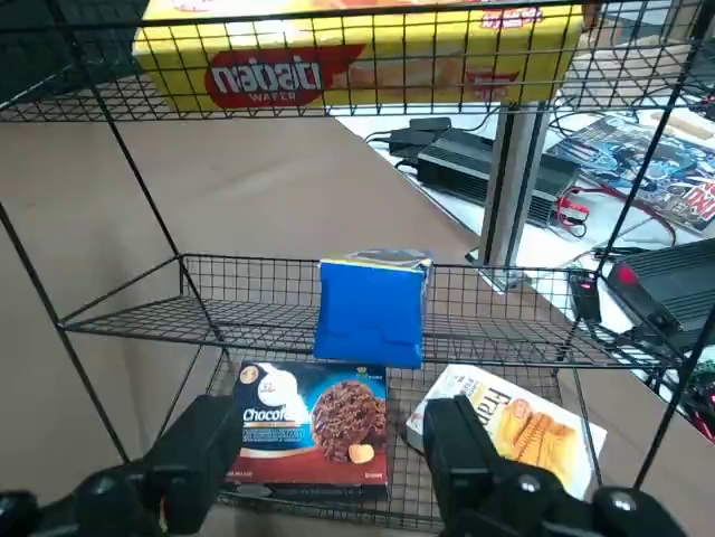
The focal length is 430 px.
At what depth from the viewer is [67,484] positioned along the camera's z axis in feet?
1.463

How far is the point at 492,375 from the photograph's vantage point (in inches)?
17.59

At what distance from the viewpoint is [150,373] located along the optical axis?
1.763 feet

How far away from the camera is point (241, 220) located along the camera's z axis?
2.445 feet

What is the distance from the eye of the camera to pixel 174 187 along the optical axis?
0.838 metres

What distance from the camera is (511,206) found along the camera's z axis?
51.6 centimetres

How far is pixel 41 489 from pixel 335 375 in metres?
0.327

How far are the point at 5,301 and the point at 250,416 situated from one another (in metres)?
0.497

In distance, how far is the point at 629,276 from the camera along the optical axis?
534mm

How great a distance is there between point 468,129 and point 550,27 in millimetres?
779

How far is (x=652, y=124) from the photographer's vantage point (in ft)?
2.842

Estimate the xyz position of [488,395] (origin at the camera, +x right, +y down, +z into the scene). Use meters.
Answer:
(0.128, 0.122, 0.431)

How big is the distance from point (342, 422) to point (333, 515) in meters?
0.089

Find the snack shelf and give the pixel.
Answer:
(112,320)

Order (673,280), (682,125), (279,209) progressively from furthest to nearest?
(682,125), (279,209), (673,280)

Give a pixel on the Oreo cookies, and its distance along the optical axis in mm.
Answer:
(370, 310), 224 mm

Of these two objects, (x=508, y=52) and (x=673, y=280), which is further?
(x=673, y=280)

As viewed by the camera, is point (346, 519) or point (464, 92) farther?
point (346, 519)

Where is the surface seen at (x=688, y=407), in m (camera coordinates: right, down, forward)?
(0.347, 0.142, 0.453)
